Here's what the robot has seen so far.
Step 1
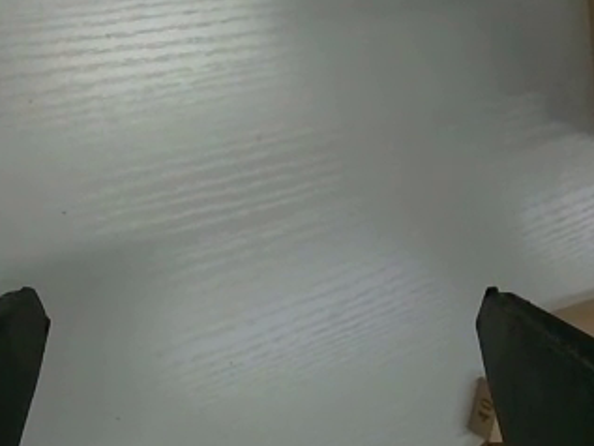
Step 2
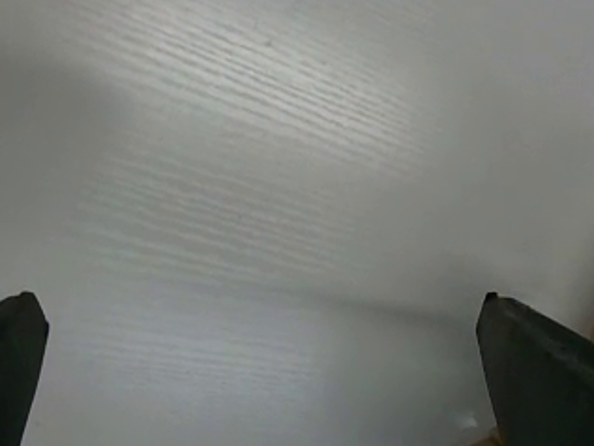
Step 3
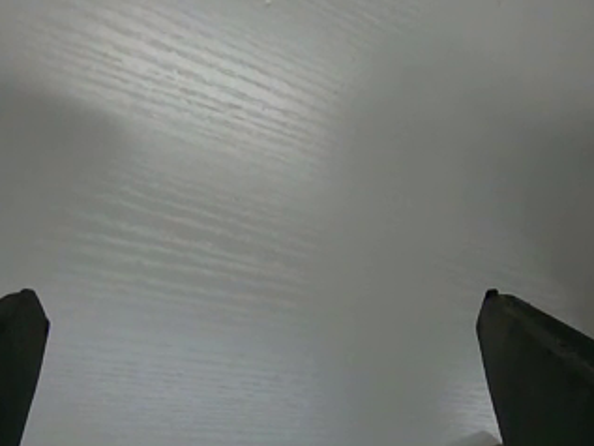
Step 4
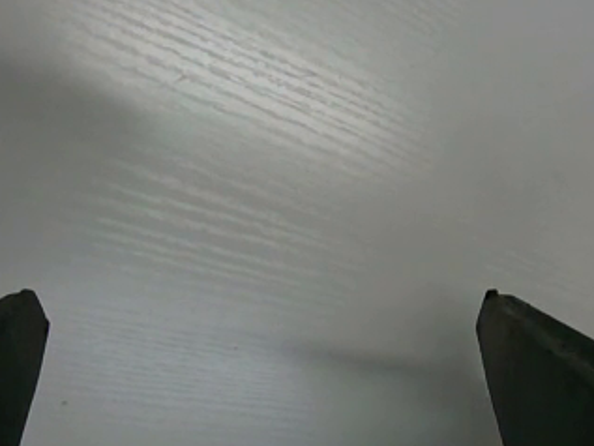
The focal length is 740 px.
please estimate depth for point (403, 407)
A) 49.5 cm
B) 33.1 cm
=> B)
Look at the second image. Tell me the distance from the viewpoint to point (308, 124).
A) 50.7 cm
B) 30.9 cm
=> B)
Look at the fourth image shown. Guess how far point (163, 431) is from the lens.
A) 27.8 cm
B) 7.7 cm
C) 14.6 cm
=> A)
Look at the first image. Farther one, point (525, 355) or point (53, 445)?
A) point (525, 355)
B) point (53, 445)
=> B)
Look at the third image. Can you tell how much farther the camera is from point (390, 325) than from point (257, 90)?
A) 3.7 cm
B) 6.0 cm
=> B)
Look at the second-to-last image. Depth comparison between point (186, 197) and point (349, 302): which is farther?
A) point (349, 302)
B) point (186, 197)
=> A)
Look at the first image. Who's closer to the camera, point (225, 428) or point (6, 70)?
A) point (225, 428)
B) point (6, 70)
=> B)
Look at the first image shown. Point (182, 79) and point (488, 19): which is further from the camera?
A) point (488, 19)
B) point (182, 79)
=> A)
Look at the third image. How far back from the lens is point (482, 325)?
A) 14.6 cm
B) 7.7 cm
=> A)
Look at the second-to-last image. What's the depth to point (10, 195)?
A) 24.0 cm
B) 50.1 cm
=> A)
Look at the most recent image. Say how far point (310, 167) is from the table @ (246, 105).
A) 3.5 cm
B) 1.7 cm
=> A)
